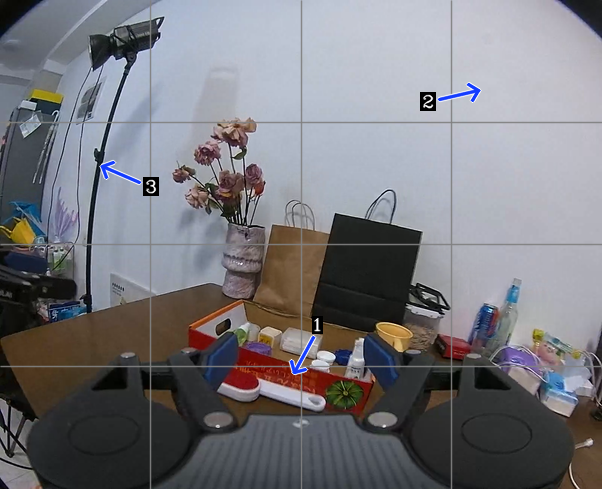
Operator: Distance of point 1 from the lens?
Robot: around 42.6 cm
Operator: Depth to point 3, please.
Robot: around 130.5 cm
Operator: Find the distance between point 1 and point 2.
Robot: around 100.7 cm
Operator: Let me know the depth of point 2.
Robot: around 65.6 cm
